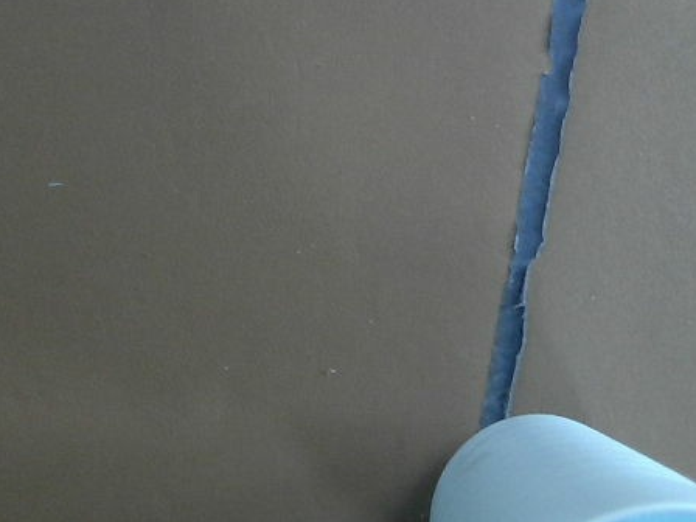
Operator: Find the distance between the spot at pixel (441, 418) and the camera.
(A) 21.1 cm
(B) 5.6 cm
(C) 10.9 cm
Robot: (A) 21.1 cm
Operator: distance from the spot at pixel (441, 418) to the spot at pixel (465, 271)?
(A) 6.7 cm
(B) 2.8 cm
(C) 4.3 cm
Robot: (C) 4.3 cm
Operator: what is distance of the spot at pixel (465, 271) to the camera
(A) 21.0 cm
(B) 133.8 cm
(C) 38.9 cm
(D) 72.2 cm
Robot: (A) 21.0 cm
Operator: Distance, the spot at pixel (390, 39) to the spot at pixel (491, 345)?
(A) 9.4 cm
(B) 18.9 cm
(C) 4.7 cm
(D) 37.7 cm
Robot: (A) 9.4 cm
